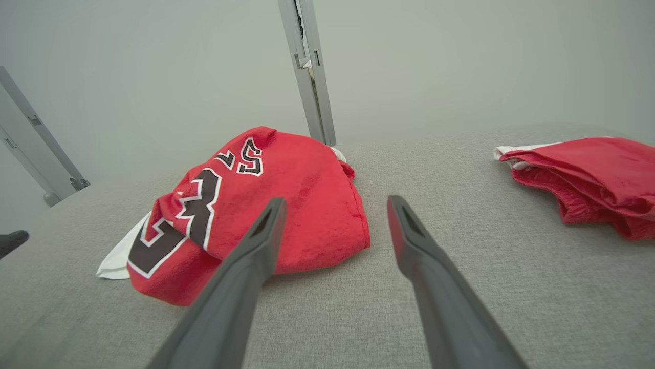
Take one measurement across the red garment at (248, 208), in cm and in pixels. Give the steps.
True size ≈ 18.6 cm
Edge pixels: (135, 240), (351, 181)
Apparent size = √((351 − 135)² + (240 − 181)²) = 224 px
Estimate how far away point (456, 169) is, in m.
0.314
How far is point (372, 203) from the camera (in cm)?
28.2
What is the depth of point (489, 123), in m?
0.679
